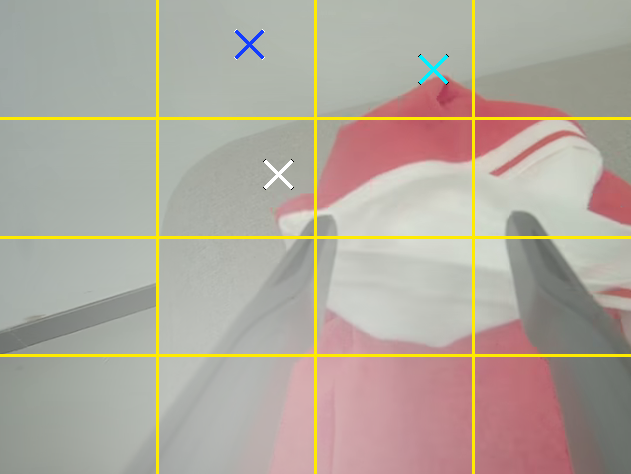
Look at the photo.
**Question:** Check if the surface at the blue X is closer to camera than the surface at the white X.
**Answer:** no

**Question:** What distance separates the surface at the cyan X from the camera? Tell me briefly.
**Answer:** Roughly 507 millimetres from the viewpoint.

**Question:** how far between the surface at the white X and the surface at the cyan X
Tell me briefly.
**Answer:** Roughly 328 millimetres in a straight line.

